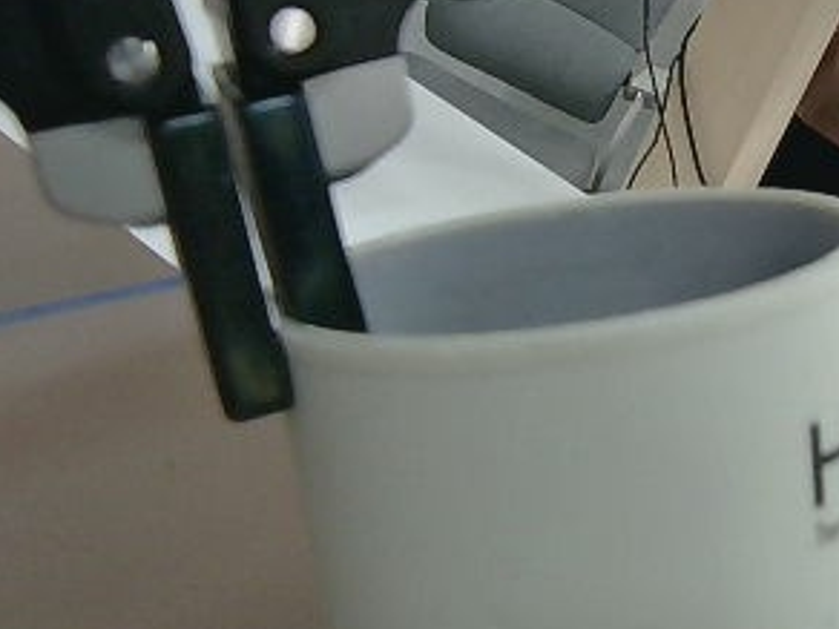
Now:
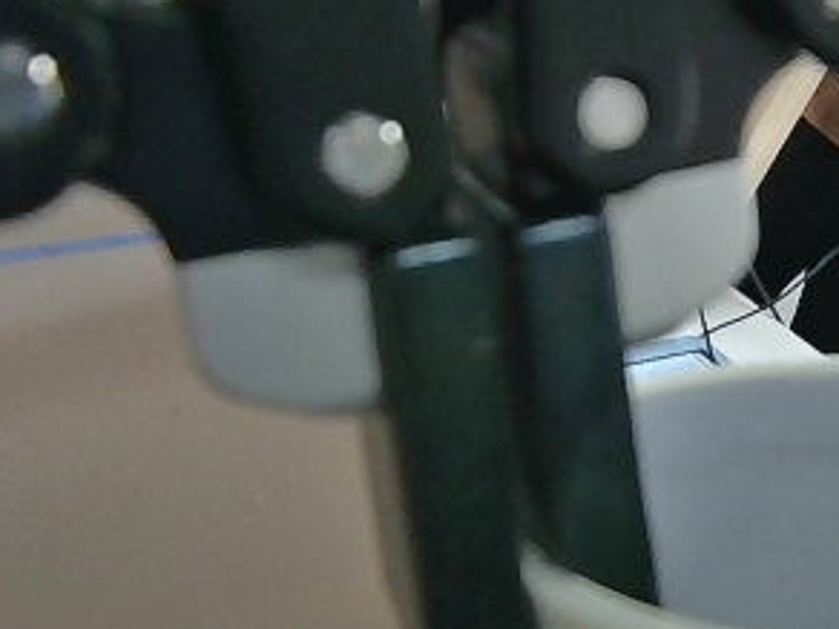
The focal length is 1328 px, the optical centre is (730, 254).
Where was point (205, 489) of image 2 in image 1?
[205, 538]
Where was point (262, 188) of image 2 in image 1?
moved
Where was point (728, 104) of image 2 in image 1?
moved
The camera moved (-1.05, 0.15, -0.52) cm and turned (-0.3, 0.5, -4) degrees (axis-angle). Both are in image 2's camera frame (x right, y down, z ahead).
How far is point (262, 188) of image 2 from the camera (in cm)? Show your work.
Same point in image 1: it moved, so can't triangulate
Depth ≈ 9.0 cm
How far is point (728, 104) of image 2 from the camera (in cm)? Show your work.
Same point in image 1: it moved, so can't triangulate
Depth ≈ 10.5 cm
